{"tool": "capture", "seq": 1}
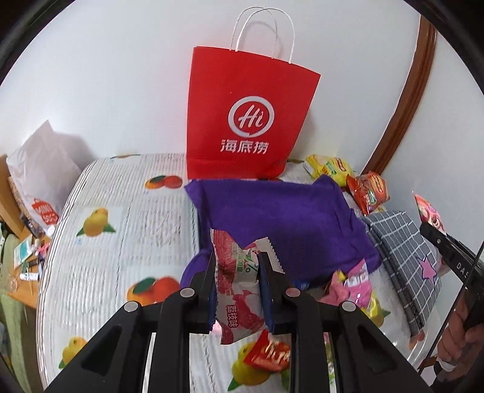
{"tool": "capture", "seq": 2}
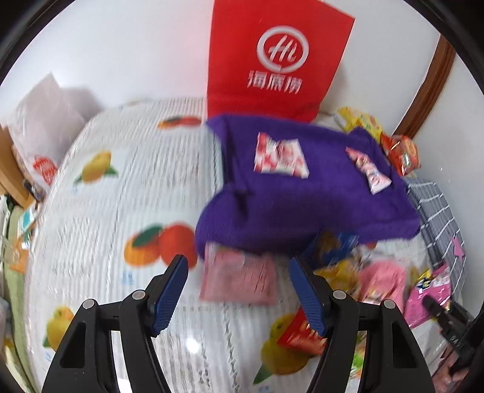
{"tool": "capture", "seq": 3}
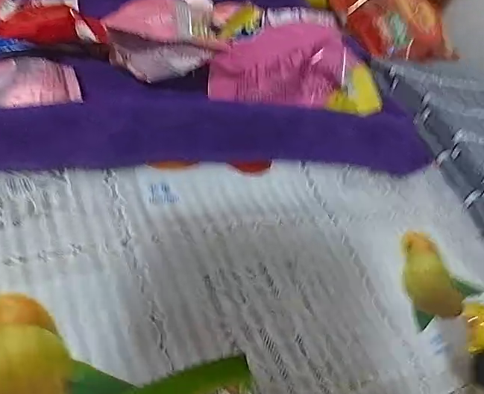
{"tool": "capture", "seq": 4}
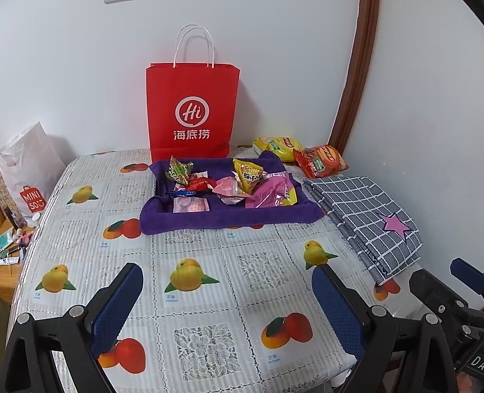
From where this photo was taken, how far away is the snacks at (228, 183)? 44.8 cm
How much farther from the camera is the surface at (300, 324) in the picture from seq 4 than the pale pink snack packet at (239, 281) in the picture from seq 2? 12.8 cm
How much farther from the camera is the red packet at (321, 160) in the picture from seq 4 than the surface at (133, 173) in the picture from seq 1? 26.2 cm
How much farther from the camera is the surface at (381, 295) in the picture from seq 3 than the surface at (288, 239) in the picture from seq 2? 7.2 cm
